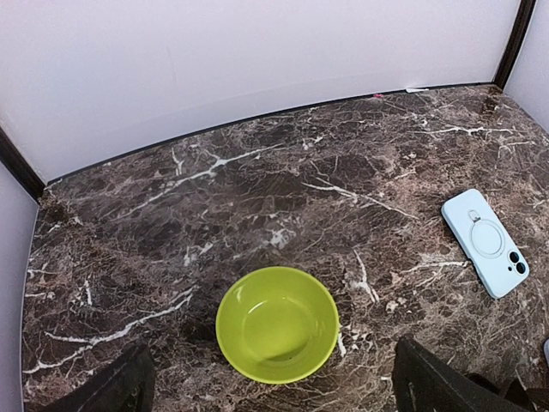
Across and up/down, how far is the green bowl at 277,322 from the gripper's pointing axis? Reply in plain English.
Aligning the claw with the green bowl at 277,322 in the end effector's frame takes 0.3 inches right and 5.5 inches down.
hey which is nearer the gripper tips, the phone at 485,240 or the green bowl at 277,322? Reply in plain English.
When the phone at 485,240 and the green bowl at 277,322 are compared by distance to the fingertips, the closer is the green bowl.
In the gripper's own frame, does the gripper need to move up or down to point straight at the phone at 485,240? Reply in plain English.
For pointing at the phone at 485,240, the required vertical shift in the gripper frame is down.
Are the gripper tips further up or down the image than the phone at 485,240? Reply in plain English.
In the image, the gripper tips appear further down.
